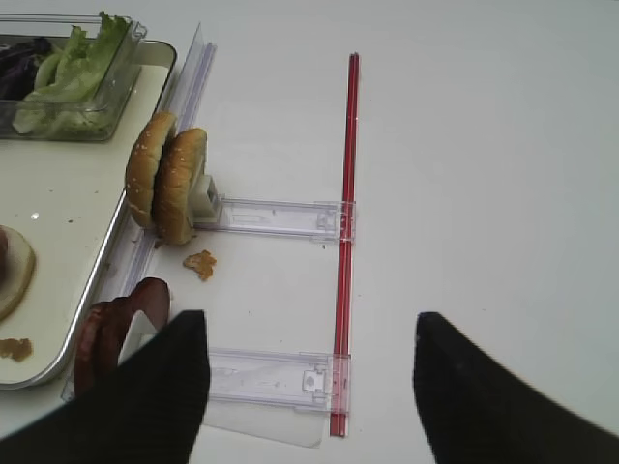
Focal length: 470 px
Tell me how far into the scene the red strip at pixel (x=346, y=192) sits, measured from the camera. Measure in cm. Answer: 42.0 centimeters from the camera.
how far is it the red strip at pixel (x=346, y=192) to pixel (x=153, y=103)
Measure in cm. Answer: It comes to 22.0 centimeters.
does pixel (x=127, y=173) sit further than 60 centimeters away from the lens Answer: Nope
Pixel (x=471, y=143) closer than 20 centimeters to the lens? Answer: Nope
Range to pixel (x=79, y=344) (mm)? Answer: Roughly 280 millimeters.
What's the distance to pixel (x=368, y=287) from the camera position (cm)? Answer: It's about 36.7 centimeters away.
